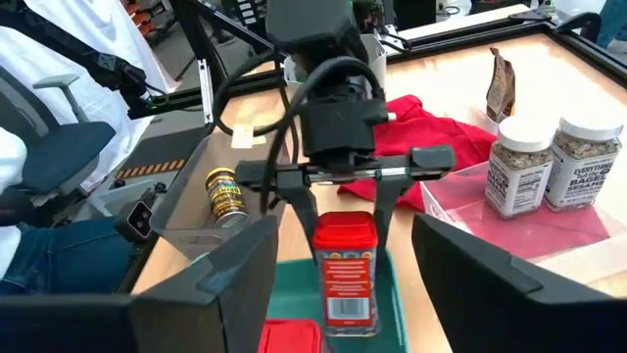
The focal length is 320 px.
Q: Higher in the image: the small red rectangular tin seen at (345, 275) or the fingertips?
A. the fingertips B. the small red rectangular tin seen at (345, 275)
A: A.
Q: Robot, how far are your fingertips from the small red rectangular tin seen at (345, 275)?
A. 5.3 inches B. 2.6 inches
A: A.
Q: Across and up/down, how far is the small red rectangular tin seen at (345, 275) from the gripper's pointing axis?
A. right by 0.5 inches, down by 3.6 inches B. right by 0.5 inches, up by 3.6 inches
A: A.
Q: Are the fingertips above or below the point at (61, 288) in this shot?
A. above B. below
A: A.
